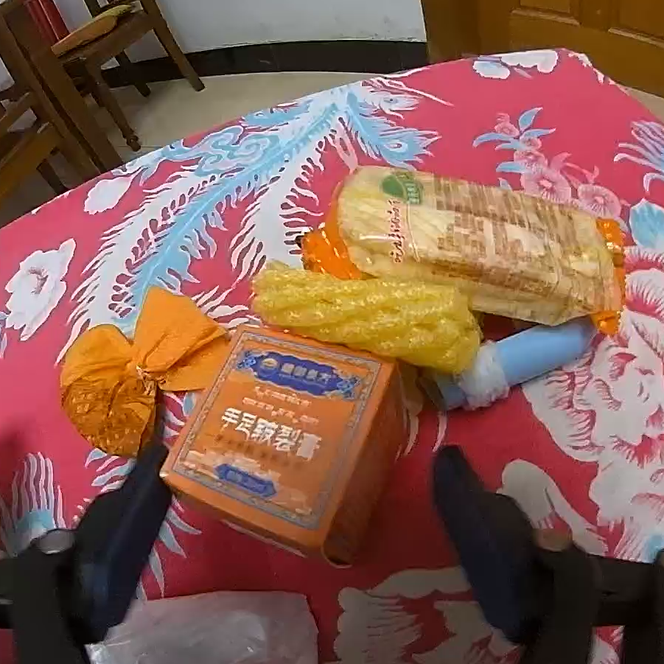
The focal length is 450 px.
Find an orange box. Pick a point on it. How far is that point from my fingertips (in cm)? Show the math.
Where the fingertips would meet: pixel (307, 457), depth ≈ 12.9 cm
Orange box: pixel (292, 441), depth ≈ 9.8 cm
Forward = object depth - fingertip depth = 9.8 - 12.9 = -3.1 cm
Right of the fingertips ≈ -0.3 cm
Down from the fingertips ≈ -1.2 cm
Distance = sqrt(forward^2 + right^2 + down^2) = sqrt((-3.1)^2 + (-0.3)^2 + (-1.2)^2) = 3.3 cm
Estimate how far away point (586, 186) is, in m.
0.17
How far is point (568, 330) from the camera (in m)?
0.12
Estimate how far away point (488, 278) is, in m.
0.11
